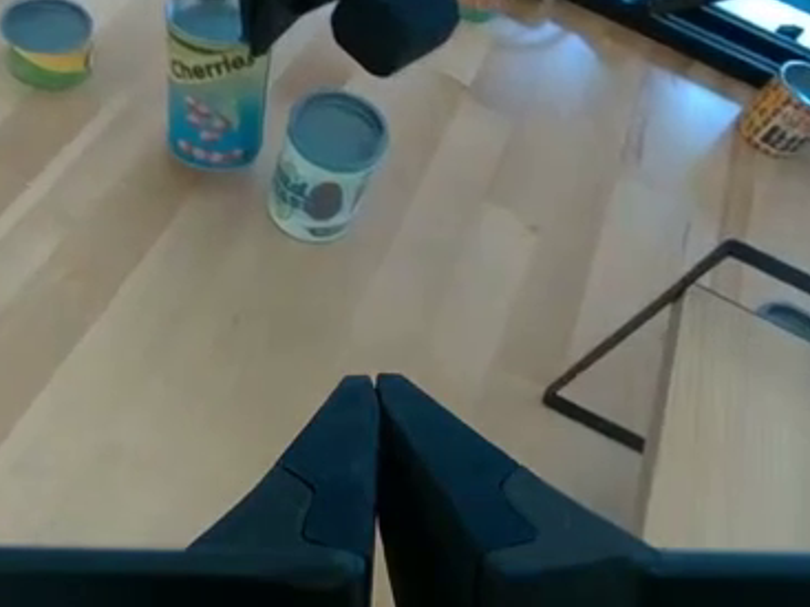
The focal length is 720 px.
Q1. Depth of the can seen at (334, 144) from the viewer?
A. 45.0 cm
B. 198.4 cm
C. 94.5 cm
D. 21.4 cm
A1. A

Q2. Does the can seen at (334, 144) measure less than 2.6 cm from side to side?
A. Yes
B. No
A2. B

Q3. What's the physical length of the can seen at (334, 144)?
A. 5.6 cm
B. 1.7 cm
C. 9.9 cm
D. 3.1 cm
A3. C

